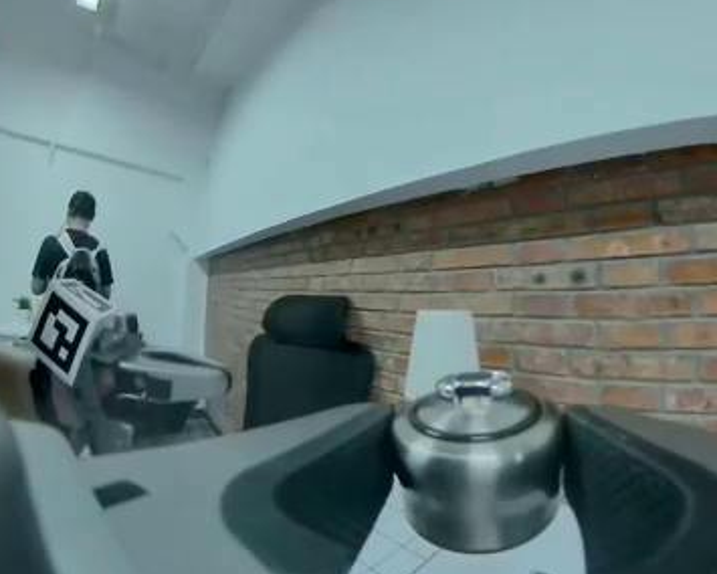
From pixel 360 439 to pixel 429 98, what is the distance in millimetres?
809

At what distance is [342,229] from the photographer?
116.3 centimetres

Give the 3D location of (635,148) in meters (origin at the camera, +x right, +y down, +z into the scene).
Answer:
(0.469, -0.246, 0.352)

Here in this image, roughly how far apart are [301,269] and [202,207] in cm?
198.4

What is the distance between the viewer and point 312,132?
3.885ft

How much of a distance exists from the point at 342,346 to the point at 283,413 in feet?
0.987

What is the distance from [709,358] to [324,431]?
61.9cm

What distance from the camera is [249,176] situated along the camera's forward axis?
1764 mm

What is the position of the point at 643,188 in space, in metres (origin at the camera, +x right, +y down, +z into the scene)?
(0.520, -0.182, 0.385)

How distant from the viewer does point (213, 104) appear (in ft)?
9.824

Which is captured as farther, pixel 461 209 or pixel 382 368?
pixel 382 368

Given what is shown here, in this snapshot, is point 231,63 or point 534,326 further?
point 231,63

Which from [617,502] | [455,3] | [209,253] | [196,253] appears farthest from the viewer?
[196,253]

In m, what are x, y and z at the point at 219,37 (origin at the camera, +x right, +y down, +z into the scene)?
(-1.405, -2.079, 2.291)

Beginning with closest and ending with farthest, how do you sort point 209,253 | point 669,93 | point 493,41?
point 669,93 < point 493,41 < point 209,253

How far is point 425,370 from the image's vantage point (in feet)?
1.867

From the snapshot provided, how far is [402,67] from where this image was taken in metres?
0.787

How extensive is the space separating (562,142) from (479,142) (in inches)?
7.14

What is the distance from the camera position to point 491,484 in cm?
7.0

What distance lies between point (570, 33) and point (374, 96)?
616 mm

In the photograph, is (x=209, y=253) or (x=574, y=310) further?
(x=209, y=253)

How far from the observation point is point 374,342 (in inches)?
37.86

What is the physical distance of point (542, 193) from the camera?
0.559 meters
